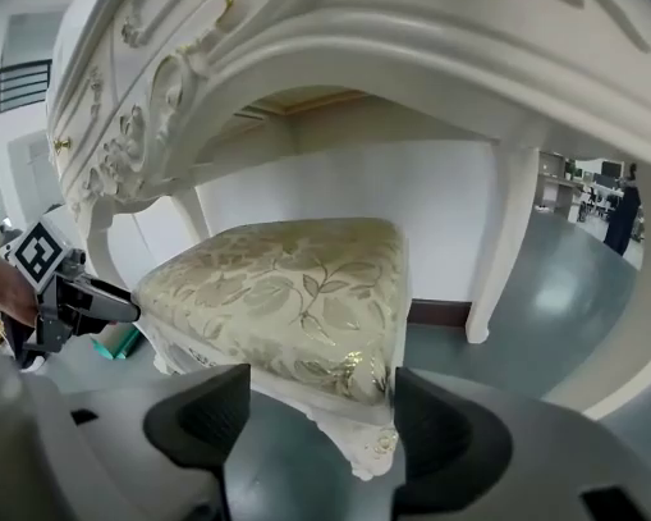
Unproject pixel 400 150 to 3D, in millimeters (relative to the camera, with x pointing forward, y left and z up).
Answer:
(406, -174, 257)

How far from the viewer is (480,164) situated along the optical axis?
35.1cm

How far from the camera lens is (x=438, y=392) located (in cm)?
5.2

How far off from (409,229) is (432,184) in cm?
12.6

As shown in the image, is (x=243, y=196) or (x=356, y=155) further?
(x=243, y=196)

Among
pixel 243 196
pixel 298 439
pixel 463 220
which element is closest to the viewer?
pixel 298 439

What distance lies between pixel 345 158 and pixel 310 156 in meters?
0.09

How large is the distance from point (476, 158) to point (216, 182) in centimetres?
75.3

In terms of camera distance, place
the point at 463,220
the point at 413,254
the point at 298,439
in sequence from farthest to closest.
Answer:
1. the point at 413,254
2. the point at 463,220
3. the point at 298,439

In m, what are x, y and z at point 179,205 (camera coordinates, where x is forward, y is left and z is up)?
(0.562, 0.498, 0.198)

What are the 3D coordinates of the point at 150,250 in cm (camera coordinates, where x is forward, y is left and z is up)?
(97.4, 111.1, 8.7)

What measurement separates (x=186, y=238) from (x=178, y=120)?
2.595ft

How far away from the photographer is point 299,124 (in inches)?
16.43

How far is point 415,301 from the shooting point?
575 mm

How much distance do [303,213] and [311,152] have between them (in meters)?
0.17

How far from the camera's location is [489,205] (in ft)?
1.21

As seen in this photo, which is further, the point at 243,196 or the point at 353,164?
the point at 243,196

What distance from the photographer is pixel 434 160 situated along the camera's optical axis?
1.280 feet

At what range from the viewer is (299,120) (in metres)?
0.41

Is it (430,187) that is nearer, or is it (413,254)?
(430,187)

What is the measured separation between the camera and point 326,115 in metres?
0.39

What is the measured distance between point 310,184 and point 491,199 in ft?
1.48

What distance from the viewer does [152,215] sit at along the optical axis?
0.75 metres
